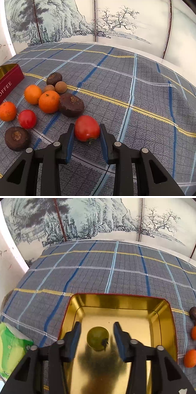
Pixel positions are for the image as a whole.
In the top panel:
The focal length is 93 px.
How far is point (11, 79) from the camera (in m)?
0.186
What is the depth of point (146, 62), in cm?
28.2
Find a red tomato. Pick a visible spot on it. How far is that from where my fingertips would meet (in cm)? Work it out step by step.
Where the fingertips would meet: pixel (87, 127), depth ≈ 12.9 cm
Red tomato: pixel (86, 128), depth ≈ 10.2 cm
Forward = object depth - fingertip depth = 10.2 - 12.9 = -2.7 cm
Right of the fingertips ≈ -0.1 cm
Down from the fingertips ≈ -0.7 cm
Total distance = sqrt(forward^2 + right^2 + down^2) = sqrt((-2.7)^2 + (-0.1)^2 + (-0.7)^2) = 2.8 cm
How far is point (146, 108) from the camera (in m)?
0.147
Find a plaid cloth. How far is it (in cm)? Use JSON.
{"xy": [131, 84], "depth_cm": 19.2}
